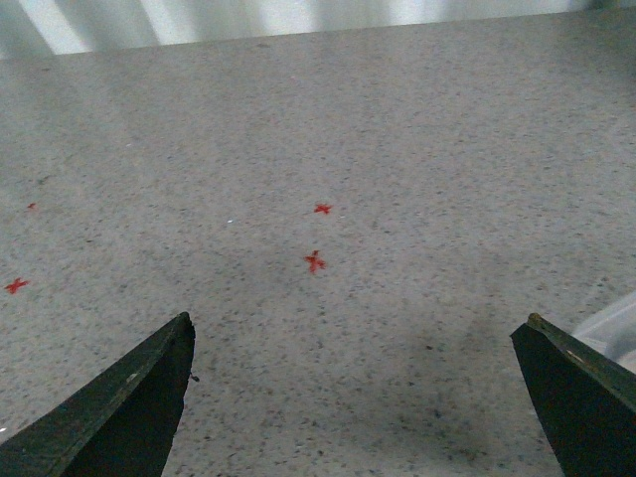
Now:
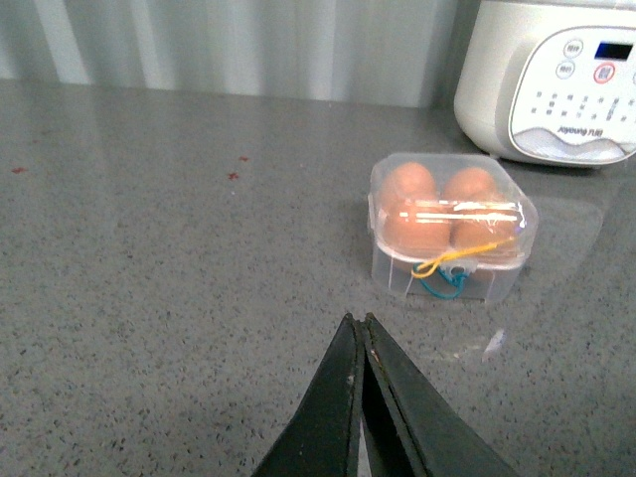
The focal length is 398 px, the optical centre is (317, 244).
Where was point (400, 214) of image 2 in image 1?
out of view
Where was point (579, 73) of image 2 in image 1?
out of view
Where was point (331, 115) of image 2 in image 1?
[432, 64]
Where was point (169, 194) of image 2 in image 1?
[226, 328]
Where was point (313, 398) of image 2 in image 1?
on the gripper
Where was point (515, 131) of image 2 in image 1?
out of view
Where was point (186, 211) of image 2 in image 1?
[259, 379]
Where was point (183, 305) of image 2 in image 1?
out of view
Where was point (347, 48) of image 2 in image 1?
out of view
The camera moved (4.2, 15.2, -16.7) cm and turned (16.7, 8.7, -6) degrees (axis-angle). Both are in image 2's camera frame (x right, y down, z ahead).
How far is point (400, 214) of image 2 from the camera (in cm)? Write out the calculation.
In image 1: out of view, so can't triangulate
Depth by eye ≈ 24.9 cm
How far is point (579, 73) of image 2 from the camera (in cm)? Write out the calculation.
In image 1: out of view, so can't triangulate
Depth by eye ≈ 39.0 cm
